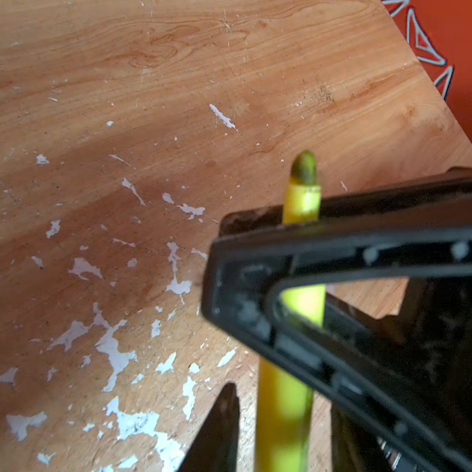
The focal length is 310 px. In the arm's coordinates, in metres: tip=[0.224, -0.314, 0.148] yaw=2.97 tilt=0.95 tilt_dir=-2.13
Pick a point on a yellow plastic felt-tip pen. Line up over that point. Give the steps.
Yellow plastic felt-tip pen: pixel (270, 442)
Going straight down, the gripper lands at: (277, 399)
Offset right in the image ≈ -0.007 m
Offset up in the image ≈ -0.008 m
Image right, in the arm's axes = (cos(yaw), sin(yaw)) = (cos(2.97), sin(2.97)) = (-0.985, 0.171)
Image up, in the arm's axes = (-sin(yaw), cos(yaw)) = (-0.171, -0.985)
Move = offset right × image right + offset up × image up = -0.007 × (-0.985, 0.171) + (-0.008) × (-0.171, -0.985) = (0.008, 0.007) m
New position = tip + move = (0.224, -0.314) + (0.008, 0.007) = (0.232, -0.307) m
Distance to move = √(0.008² + 0.007²) = 0.011 m
Lined up before the move (within 0.02 m)? 0.011 < 0.02, so yes
